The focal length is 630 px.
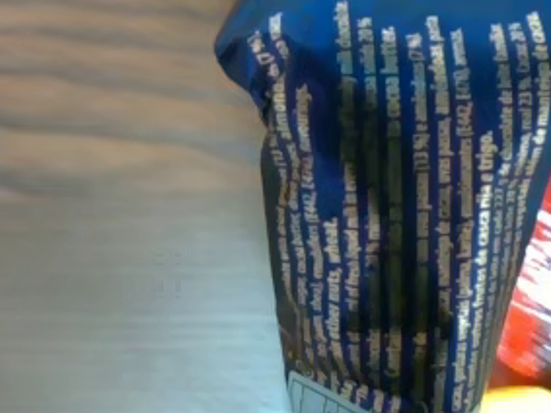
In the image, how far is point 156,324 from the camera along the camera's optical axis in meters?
0.215

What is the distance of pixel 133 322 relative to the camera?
0.215 m

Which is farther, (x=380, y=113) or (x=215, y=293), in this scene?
(x=215, y=293)

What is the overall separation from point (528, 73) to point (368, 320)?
28 millimetres

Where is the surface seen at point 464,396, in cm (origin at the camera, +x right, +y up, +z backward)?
(1.9, -1.9, -6.2)

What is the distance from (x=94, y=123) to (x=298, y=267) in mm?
159

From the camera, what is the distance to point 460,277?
2.29 inches

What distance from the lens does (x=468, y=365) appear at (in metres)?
0.061

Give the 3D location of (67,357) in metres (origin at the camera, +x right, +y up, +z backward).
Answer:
(-0.067, -0.050, -0.219)

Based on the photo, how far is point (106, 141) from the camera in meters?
0.209

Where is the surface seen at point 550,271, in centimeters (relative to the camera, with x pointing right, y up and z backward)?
(6.6, -1.6, -14.5)

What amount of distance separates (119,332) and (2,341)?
0.038 metres

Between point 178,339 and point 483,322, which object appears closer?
point 483,322

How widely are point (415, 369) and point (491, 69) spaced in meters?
0.030

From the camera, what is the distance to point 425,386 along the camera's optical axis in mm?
62

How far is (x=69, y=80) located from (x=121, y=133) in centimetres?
2.2

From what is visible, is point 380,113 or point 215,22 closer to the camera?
point 380,113

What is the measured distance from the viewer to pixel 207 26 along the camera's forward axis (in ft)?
0.660

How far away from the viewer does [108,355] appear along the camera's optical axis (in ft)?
0.714

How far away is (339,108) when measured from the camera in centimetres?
5.6

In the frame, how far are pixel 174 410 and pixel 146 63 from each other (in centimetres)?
11.3
